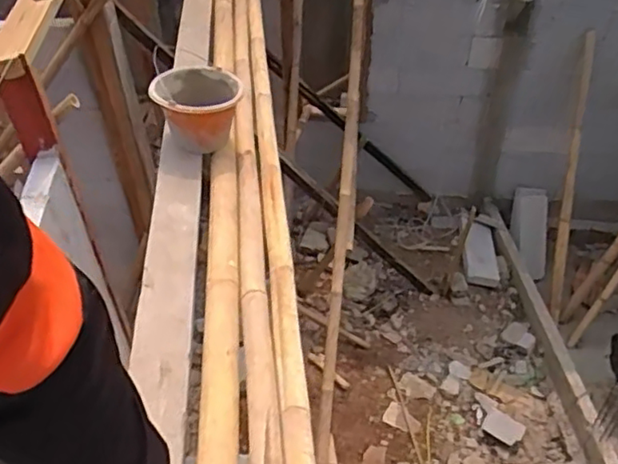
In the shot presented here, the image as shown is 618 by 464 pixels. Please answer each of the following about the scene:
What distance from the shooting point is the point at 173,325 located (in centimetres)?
125.8

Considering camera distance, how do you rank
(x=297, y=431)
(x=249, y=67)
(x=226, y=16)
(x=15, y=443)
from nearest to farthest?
1. (x=15, y=443)
2. (x=297, y=431)
3. (x=249, y=67)
4. (x=226, y=16)

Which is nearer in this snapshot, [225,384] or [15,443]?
[15,443]

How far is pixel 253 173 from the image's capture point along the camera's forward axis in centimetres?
169.2

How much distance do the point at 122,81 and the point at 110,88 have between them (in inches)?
2.49

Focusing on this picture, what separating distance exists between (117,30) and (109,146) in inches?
19.47

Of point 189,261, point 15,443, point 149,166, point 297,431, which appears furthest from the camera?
point 149,166

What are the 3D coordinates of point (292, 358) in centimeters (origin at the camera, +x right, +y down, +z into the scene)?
(-3.4, 25.1, 122.6)

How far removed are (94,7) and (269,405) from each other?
1716mm

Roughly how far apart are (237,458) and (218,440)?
0.159 feet

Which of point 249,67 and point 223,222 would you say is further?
point 249,67

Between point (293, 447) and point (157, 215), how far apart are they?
0.68 metres

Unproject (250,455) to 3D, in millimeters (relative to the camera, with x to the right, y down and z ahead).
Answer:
(-100, 383, 1053)

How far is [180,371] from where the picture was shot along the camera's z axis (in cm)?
118.0

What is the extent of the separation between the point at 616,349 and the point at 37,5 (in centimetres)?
238.7

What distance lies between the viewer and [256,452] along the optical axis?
105.9 cm

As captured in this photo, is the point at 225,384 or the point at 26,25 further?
the point at 26,25

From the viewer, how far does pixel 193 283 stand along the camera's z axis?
53.98 inches

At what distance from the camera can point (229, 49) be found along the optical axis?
234.5 cm

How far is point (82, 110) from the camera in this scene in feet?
8.74

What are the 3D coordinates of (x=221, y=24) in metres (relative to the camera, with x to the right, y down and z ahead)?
(-0.349, -0.828, 2.456)

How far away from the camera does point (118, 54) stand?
2.67 m

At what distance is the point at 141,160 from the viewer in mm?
2753
